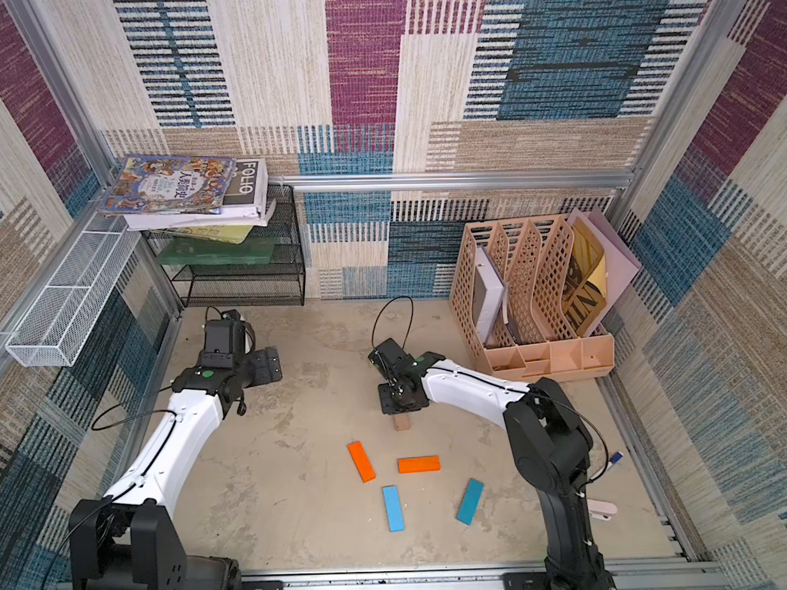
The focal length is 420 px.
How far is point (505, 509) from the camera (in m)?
0.856
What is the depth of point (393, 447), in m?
0.948
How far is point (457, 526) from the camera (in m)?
0.836
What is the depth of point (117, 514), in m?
0.440
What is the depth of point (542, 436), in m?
0.534
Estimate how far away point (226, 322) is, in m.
0.649
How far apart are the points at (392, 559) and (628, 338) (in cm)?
77.9
